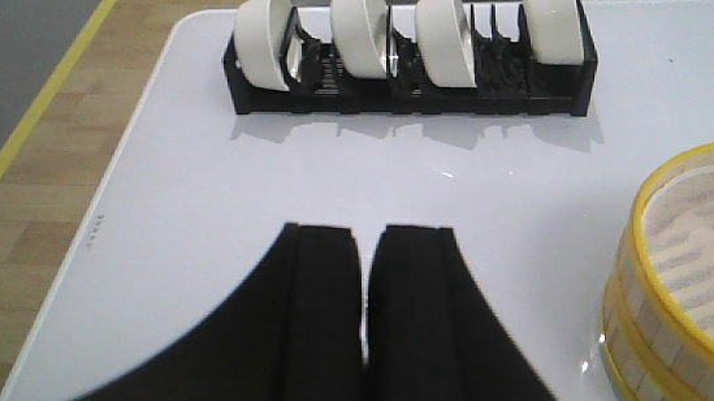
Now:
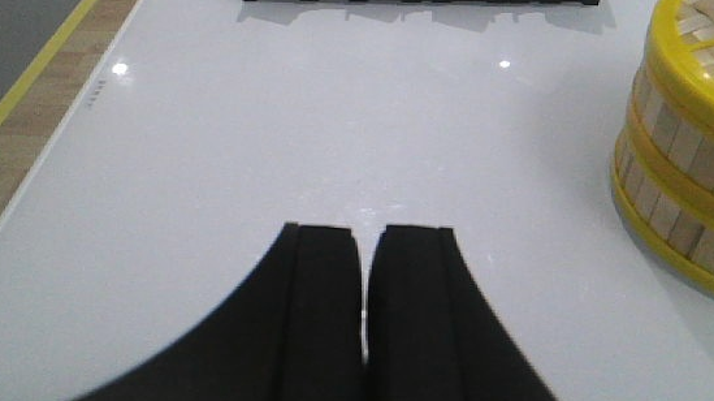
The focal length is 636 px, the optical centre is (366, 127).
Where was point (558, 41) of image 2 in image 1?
[547, 159]
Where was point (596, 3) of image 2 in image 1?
[584, 114]
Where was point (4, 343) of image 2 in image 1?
out of view
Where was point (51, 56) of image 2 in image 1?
[51, 99]
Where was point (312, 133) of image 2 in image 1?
hidden
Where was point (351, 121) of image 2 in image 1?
hidden
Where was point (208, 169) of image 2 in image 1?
hidden
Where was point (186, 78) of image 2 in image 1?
[181, 211]
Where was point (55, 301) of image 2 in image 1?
out of view
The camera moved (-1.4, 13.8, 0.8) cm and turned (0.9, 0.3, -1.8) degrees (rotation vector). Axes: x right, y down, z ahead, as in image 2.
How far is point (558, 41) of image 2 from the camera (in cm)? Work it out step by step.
Same point in image 1: (547, 159)
Lens distortion: small
With the camera's turn undone = (547, 159) rotated by (-0.9, -0.3, 1.8) degrees = (542, 175)
Parallax in y = 175 - 41 = 134 px
Pixels from centre = 175 - 127 = 48 px
Depth = (focal length * move down - pixels from centre * move ahead) / parallax = (636 * 13.8 - 48 * 0.8) / 134 = (8776.8 - 38.4) / 134 = 8738.4 / 134 = 65.2 cm
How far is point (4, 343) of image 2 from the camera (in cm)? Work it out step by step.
Same point in image 1: out of view, so can't triangulate
Depth by eye ≈ 43.2 cm
